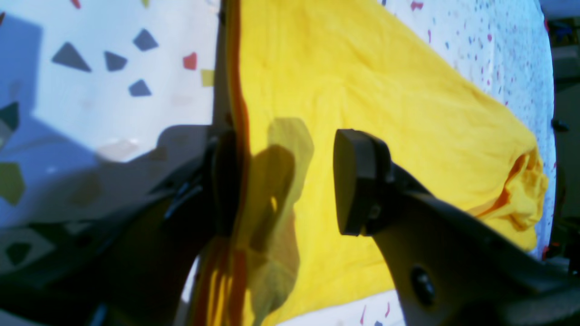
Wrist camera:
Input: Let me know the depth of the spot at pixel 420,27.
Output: 22.9cm
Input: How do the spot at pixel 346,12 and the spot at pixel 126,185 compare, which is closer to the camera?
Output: the spot at pixel 126,185
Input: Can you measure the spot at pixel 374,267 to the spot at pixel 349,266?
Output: 2.5cm
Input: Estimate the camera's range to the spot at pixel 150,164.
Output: 9.6cm
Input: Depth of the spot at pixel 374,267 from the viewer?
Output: 17.3cm
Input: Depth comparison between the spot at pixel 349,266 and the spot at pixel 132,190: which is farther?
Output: the spot at pixel 349,266
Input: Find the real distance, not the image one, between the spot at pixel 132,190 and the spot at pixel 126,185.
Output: 0.3cm
